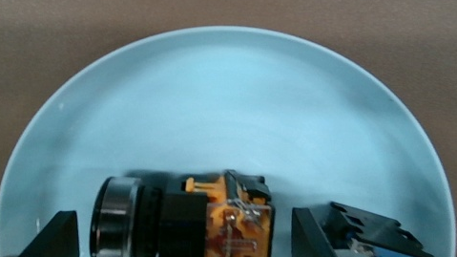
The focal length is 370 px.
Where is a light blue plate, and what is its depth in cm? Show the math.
Position in the image: (201, 99)
Edge pixels: (8, 164), (440, 164)
Apparent span = 440 - 8 = 432 px
Physical span: about 16.7 cm
Distance = focal length * physical span / apparent span = 370 * 16.7 / 432 = 14.3 cm
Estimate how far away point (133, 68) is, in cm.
14.7
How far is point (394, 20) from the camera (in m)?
0.151
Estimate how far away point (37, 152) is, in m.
0.149
